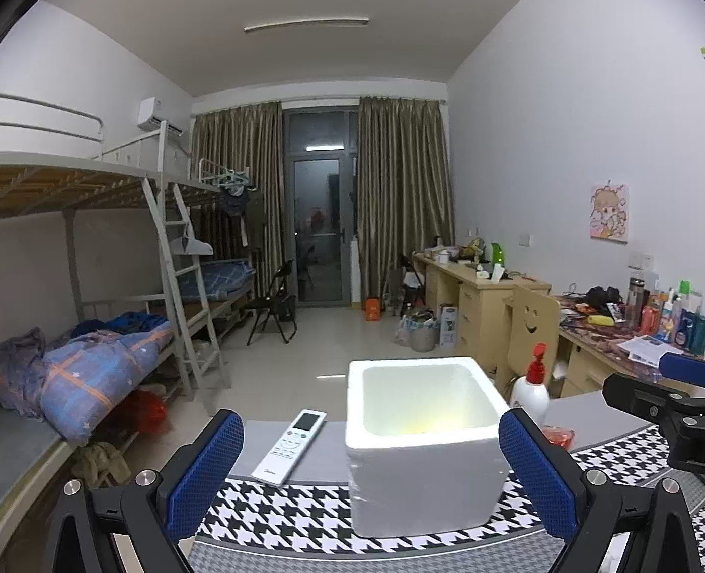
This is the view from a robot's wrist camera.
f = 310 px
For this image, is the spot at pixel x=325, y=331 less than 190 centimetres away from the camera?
no
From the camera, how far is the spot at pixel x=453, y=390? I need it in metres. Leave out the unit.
0.399
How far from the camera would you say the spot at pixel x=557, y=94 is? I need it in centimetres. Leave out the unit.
142.7
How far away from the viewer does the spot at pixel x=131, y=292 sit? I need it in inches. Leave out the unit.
94.6
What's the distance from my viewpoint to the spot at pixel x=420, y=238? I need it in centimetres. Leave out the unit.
379.9
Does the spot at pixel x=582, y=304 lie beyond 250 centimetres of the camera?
no
